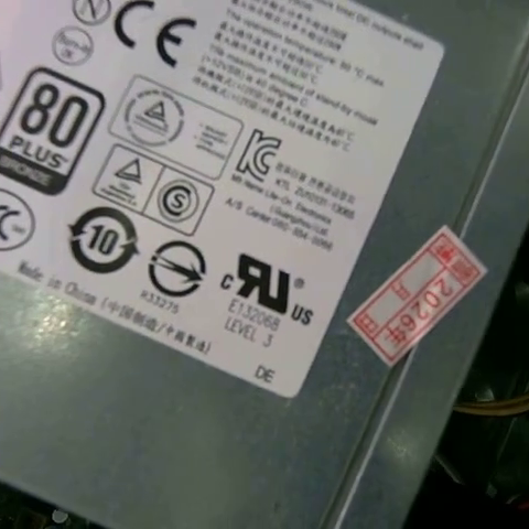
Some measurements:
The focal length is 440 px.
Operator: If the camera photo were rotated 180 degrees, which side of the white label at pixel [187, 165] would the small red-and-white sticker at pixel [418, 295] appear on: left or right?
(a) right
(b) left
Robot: (b) left
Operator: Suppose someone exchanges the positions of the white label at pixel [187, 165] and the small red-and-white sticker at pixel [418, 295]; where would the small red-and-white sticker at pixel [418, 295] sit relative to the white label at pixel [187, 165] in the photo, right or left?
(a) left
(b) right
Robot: (a) left
